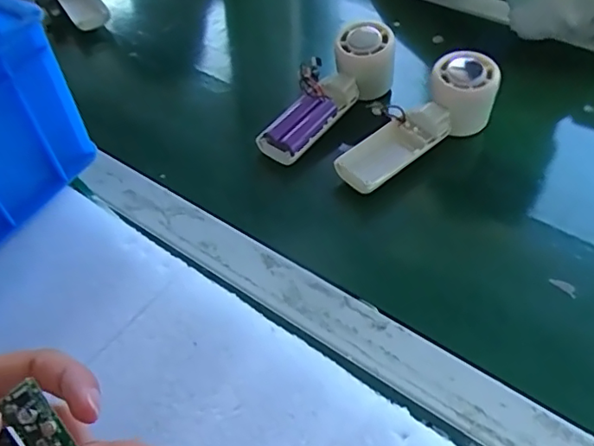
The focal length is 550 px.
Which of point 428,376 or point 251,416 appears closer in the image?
point 251,416

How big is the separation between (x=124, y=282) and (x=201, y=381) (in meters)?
0.09

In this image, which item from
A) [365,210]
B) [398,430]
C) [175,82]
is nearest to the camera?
[398,430]

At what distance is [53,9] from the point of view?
682mm

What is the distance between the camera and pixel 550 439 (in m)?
0.32

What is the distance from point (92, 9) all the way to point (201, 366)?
0.52m

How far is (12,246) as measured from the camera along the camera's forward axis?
38.3 cm

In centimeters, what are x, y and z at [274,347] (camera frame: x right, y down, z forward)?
(-1.4, 7.5, 33.5)

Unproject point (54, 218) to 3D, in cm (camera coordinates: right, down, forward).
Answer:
(-17.5, -0.3, 39.7)

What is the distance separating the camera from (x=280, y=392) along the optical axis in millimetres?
314

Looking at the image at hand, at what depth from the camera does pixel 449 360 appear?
36.0 centimetres

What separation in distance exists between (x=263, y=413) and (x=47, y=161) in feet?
0.84

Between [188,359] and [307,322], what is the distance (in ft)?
0.29

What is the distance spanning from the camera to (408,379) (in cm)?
35.1

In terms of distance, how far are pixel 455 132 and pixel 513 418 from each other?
24.7 cm

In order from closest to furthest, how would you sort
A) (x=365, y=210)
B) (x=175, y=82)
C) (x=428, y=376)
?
(x=428, y=376) < (x=365, y=210) < (x=175, y=82)

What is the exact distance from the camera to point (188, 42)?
1.03 meters

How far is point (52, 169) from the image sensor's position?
0.42 metres

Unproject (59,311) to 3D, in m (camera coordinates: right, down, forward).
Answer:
(-0.151, 0.056, 0.350)

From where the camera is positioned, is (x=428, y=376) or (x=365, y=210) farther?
(x=365, y=210)

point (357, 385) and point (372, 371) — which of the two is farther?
point (372, 371)

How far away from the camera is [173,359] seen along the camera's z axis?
0.33m

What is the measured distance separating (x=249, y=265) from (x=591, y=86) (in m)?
0.46
